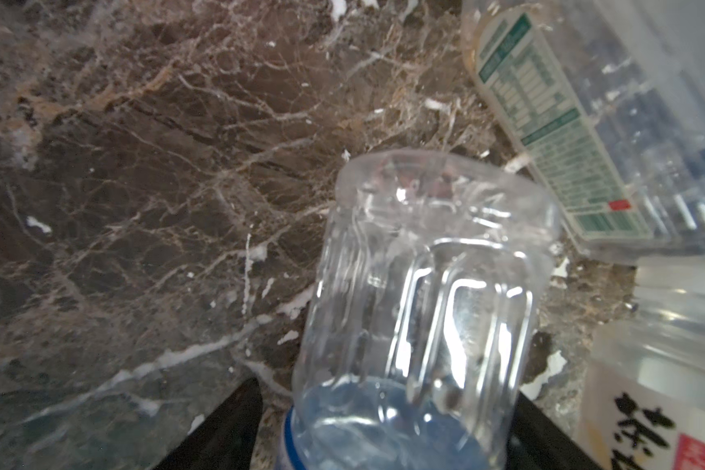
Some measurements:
[request] Is the fingertip distance to the bottle located at (674, 425) shorter than 6 cm? Return a boolean.
[reply] False
